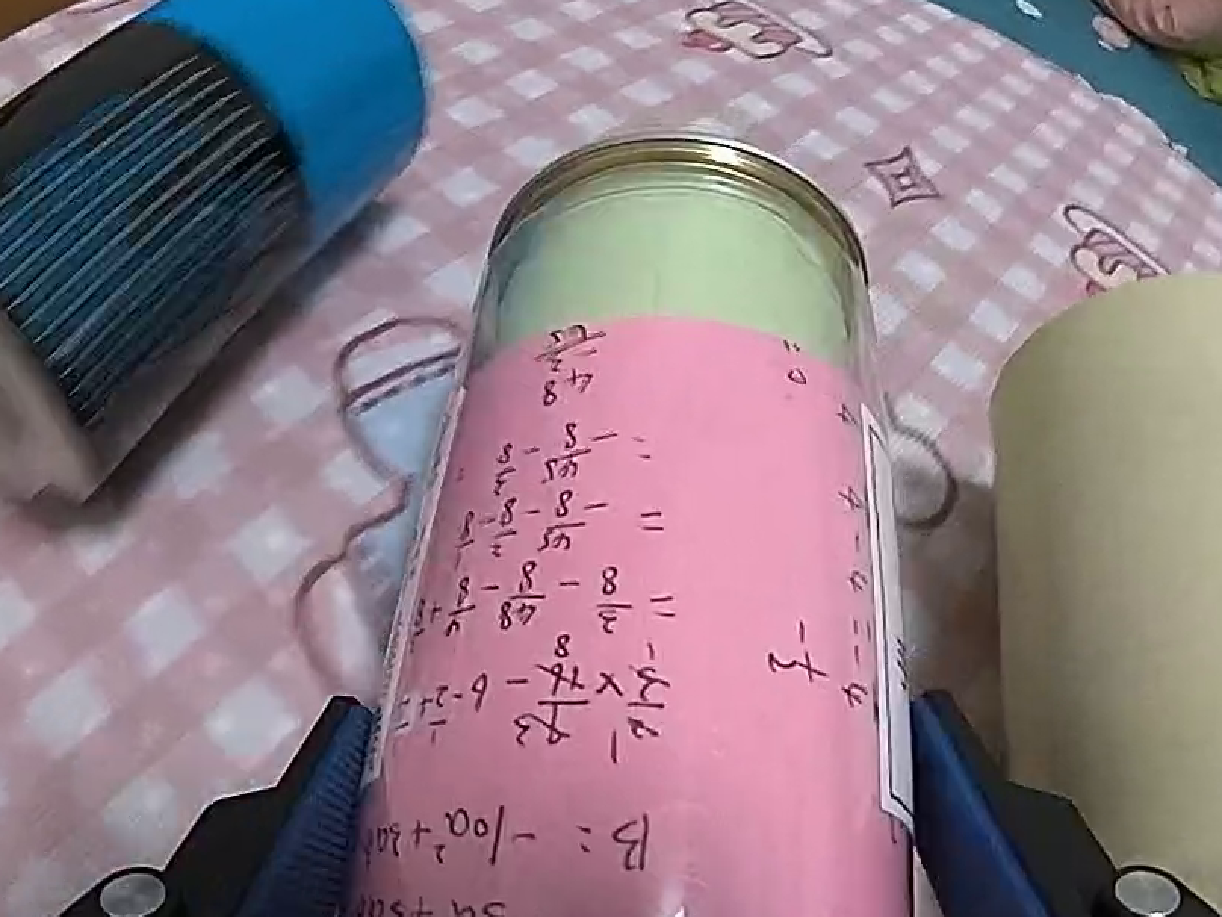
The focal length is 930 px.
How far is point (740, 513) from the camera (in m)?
0.10
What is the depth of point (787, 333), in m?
0.12
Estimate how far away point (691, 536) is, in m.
0.10
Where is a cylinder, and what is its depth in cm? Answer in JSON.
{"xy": [632, 872], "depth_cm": 7.6}
